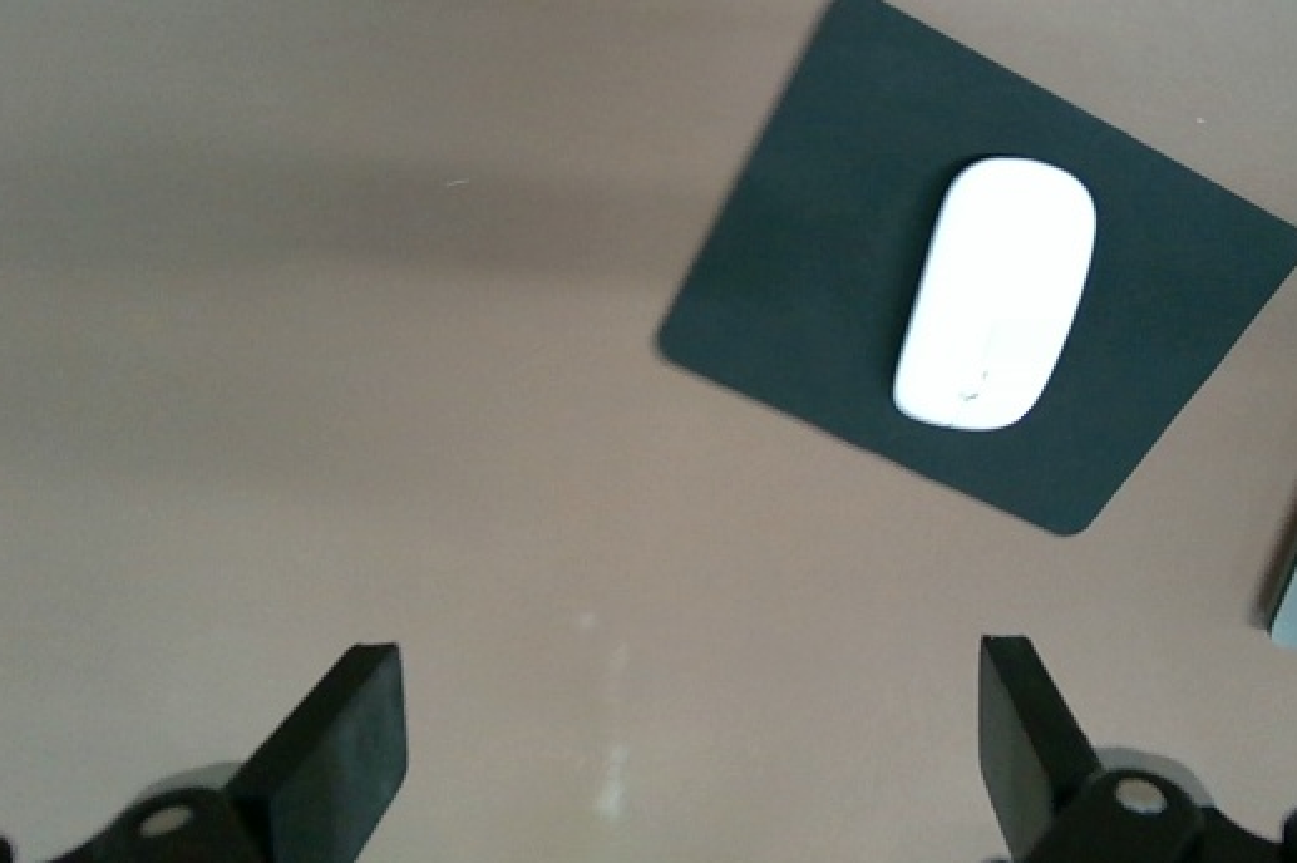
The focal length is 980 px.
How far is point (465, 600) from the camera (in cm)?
45.3
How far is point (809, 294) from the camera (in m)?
0.387
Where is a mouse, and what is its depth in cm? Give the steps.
Pixel: (1014, 227)
Endpoints: (961, 431), (1035, 159)
Size in pixels = √((1035 − 961)² + (431 − 159)²) = 282 px
Real size ≈ 11.3 cm
Distance from the camera = focal length × real size / size in pixels = 980 × 11.3 / 282 = 39.3 cm
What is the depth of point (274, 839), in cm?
11.2
